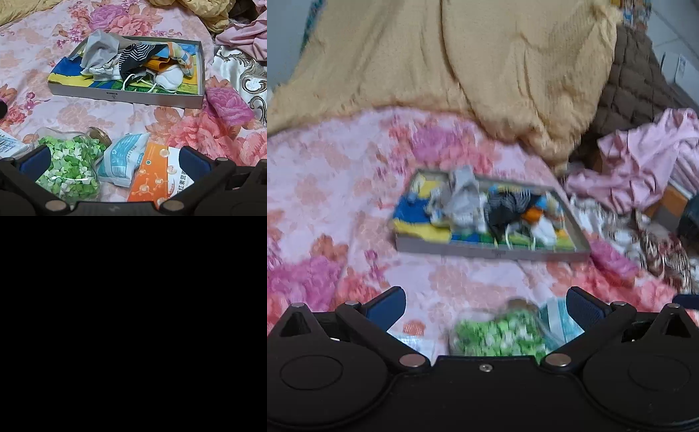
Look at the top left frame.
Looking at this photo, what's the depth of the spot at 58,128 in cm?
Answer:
37.8 cm
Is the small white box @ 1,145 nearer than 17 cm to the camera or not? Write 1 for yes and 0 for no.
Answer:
0
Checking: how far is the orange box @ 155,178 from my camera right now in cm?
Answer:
25.2 cm
